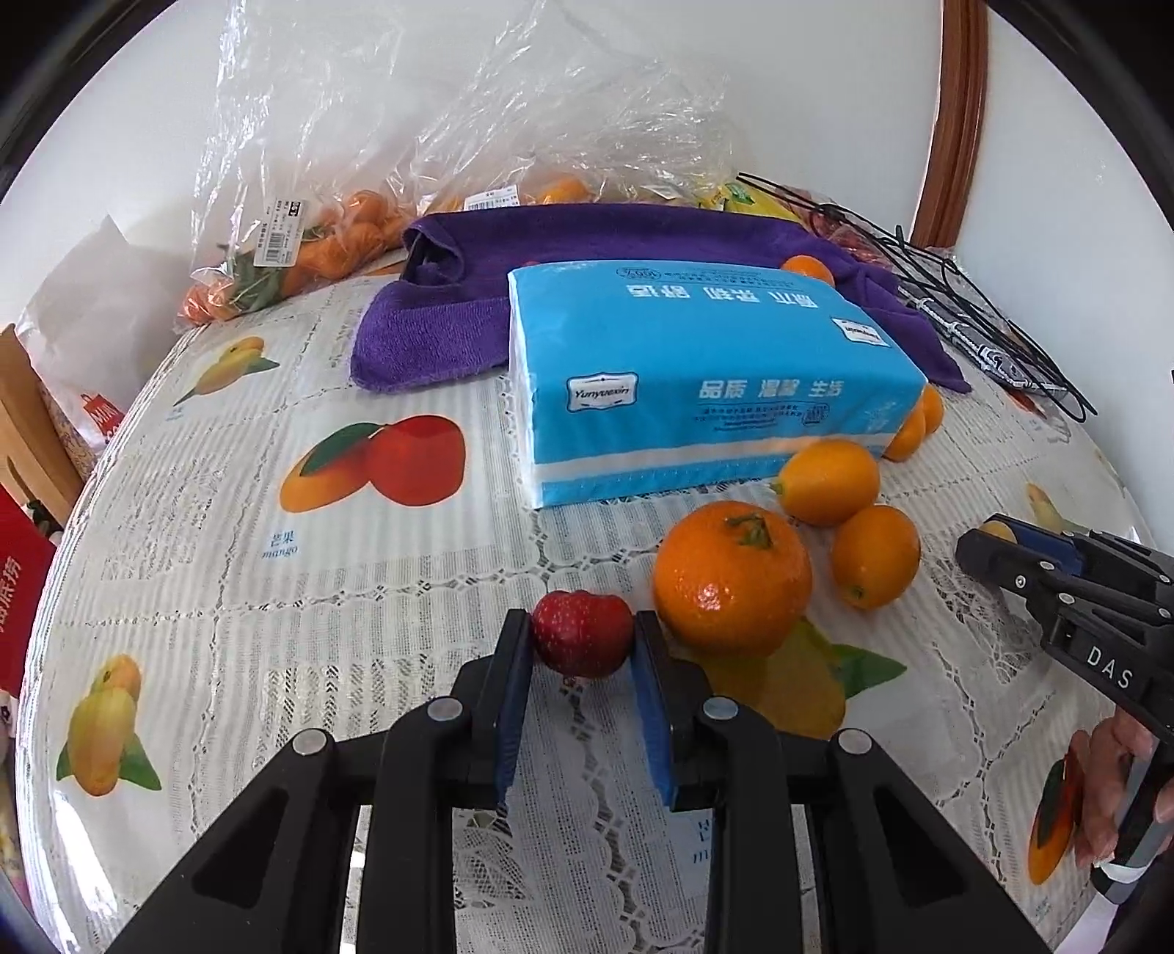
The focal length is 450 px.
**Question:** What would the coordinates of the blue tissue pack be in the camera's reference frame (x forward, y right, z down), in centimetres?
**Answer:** (11.9, 1.9, -3.6)

